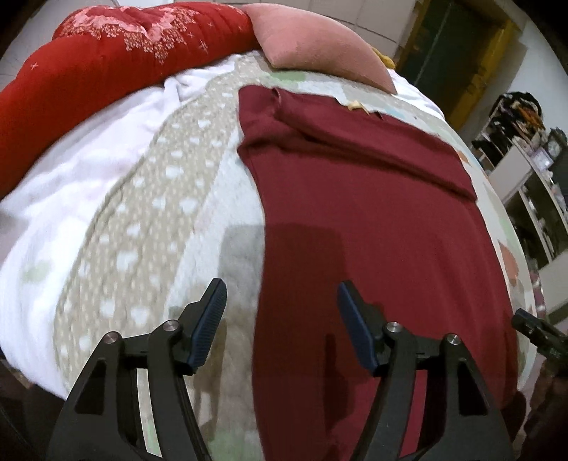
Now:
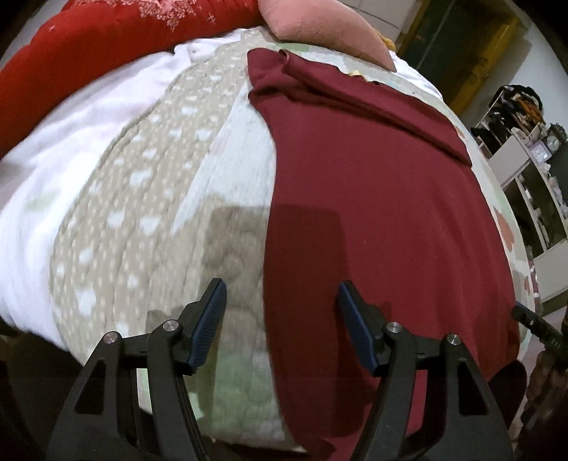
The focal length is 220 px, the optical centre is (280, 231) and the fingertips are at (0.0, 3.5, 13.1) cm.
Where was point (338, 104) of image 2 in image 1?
[336, 152]
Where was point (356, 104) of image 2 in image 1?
[355, 150]
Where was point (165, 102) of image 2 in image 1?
[149, 160]
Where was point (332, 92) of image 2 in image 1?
[329, 138]
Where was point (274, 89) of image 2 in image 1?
[265, 141]
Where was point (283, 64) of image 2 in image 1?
[275, 108]
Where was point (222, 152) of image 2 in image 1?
[207, 230]
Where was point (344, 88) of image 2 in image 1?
[342, 131]
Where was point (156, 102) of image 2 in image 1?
[140, 160]
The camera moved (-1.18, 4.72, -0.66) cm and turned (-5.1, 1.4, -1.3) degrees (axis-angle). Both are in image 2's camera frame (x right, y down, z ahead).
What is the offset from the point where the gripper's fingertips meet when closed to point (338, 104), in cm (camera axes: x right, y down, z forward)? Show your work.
Match in image 1: (336, 152)
Lens distortion: too large to triangulate
Estimated depth ≈ 22.7 cm
Right of the camera ≈ 7.1 cm
Down from the camera ≈ -15.4 cm
From the fingertips = (right, down, depth) - fingertips = (7.1, -15.4, 22.7) - (0.0, 3.5, 13.1) = (7.1, -18.9, 9.6) cm
Would closing now pinch that exact spot? no
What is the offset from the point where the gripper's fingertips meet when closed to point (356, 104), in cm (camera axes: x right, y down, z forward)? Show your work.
Match in image 1: (355, 150)
Lens distortion: too large to triangulate
Estimated depth ≈ 22.5 cm
Right of the camera ≈ 9.3 cm
Down from the camera ≈ -15.6 cm
From the fingertips = (right, down, depth) - fingertips = (9.3, -15.6, 22.5) - (0.0, 3.5, 13.1) = (9.3, -19.1, 9.4) cm
Would closing now pinch that exact spot? no
